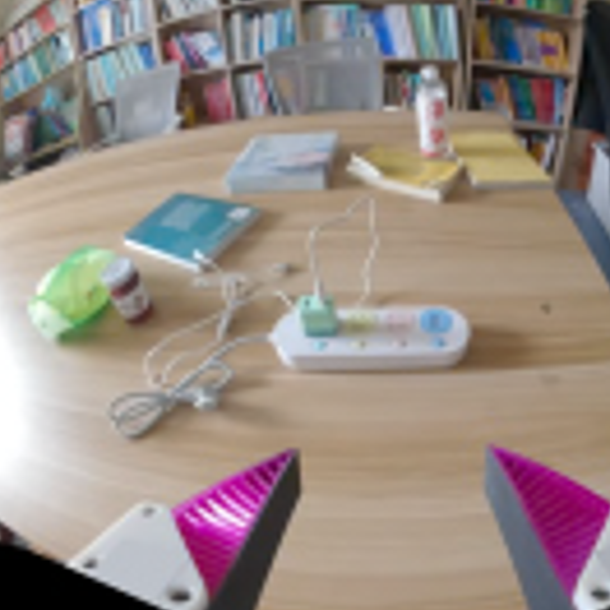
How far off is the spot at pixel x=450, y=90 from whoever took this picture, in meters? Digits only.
1.801
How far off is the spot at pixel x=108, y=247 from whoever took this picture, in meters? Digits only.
0.757
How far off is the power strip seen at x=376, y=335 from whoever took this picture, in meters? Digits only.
0.457
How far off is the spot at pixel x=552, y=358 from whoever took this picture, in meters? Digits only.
0.422
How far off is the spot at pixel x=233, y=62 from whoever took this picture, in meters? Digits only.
1.829
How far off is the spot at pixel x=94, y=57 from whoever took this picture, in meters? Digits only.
1.841
